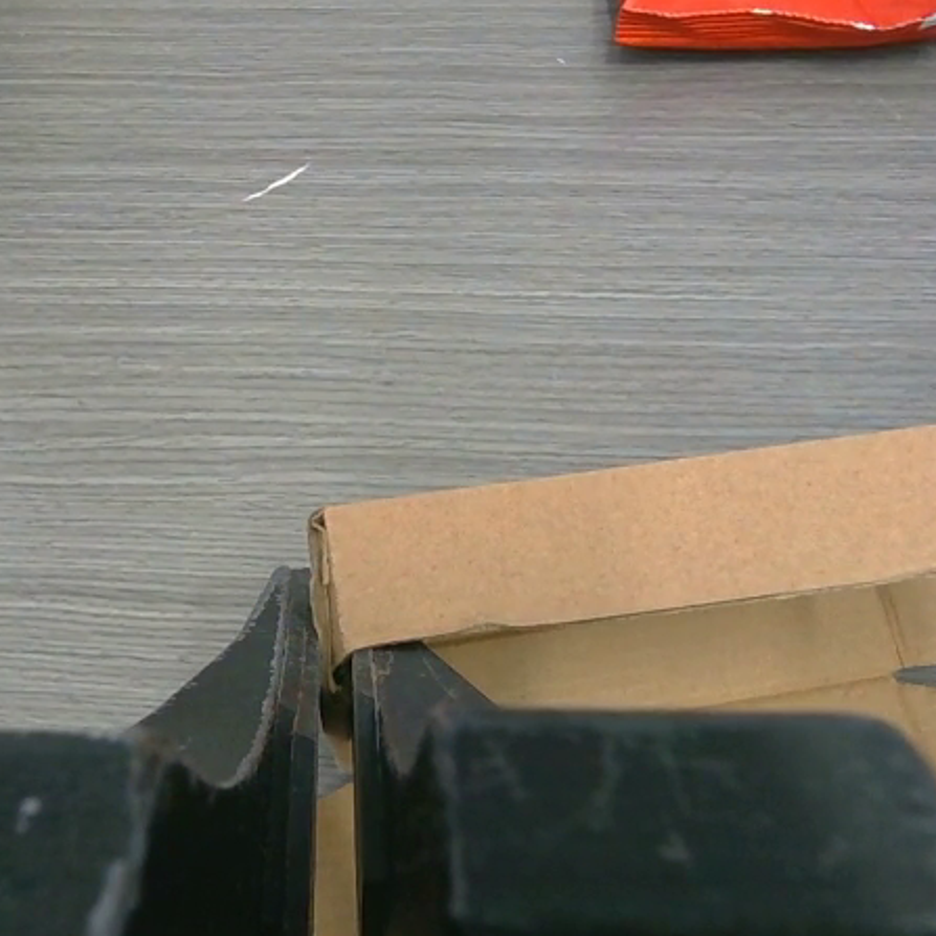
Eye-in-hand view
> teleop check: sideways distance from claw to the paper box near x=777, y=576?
right: 5.9 cm
